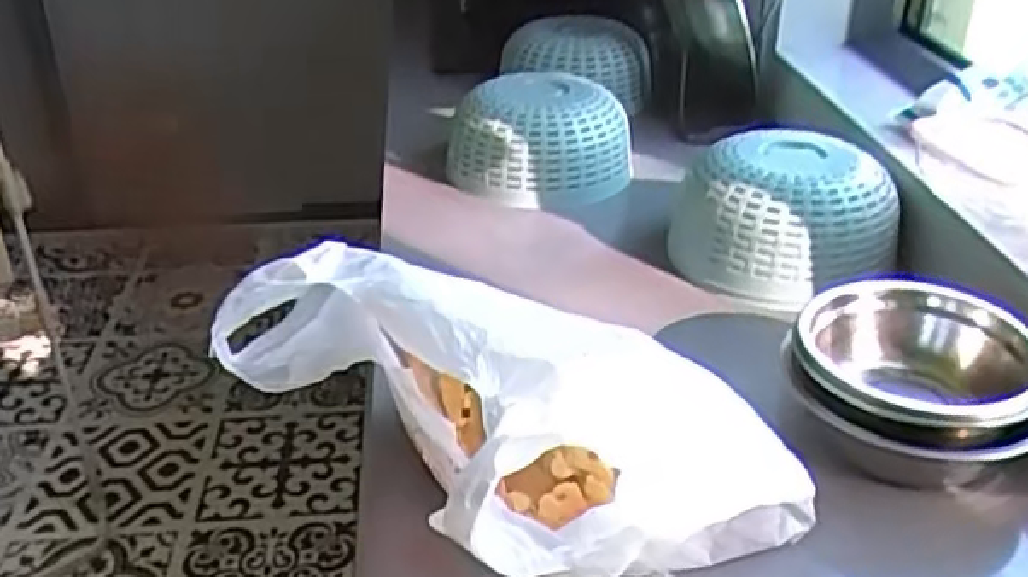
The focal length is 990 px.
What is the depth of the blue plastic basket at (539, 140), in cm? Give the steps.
Edge pixels: (447, 140), (631, 139)
True size ~ 23.0 cm
Apparent size = sqrt((631 - 447)**2 + (140 - 139)**2) = 184 px
Depth = focal length * true size / apparent size = 990 * 23.0 / 184 = 123.8 cm
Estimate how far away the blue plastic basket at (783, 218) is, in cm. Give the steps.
Edge pixels: (669, 218), (900, 218)
True size ~ 24.3 cm
Apparent size = 900 - 669 = 231 px
Depth = focal length * true size / apparent size = 990 * 24.3 / 231 = 104.1 cm
